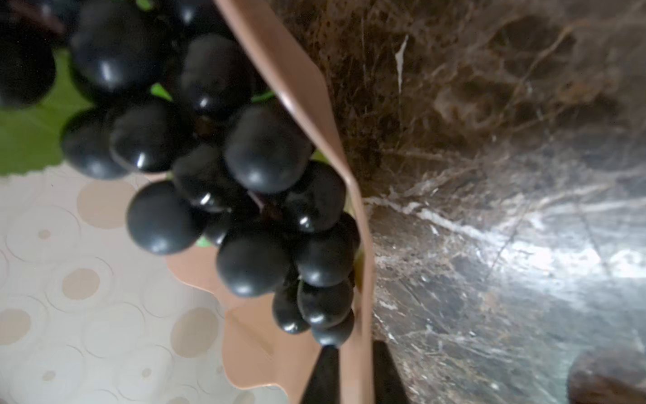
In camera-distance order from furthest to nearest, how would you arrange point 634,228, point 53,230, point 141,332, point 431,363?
1. point 141,332
2. point 53,230
3. point 431,363
4. point 634,228

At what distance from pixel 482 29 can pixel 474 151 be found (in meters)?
0.036

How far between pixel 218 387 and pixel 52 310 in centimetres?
38.1

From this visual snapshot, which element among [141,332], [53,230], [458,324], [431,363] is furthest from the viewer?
[141,332]

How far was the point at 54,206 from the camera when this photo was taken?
2.188 feet

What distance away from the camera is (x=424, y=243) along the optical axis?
0.458 feet

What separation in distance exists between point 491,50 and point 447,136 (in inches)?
1.18

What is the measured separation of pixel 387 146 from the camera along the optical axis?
128mm

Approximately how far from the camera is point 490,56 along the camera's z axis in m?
0.080

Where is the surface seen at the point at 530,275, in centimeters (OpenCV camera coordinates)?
(7.6, 2.5, 10.4)

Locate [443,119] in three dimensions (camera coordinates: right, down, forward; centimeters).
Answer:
(4.3, -2.7, 10.1)

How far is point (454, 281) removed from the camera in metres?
0.137

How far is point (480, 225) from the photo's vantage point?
110 mm

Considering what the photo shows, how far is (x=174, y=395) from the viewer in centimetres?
75.3

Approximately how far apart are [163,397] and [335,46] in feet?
2.797

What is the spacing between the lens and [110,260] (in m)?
0.706

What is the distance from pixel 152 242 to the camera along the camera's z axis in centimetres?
8.4

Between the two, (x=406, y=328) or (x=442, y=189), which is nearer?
(x=442, y=189)

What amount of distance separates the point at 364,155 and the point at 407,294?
0.268 ft

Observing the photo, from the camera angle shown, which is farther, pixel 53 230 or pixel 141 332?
pixel 141 332

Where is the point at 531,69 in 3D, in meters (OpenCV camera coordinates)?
(0.056, -0.033, 0.074)

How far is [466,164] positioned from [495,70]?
0.032 metres

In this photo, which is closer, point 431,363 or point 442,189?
point 442,189
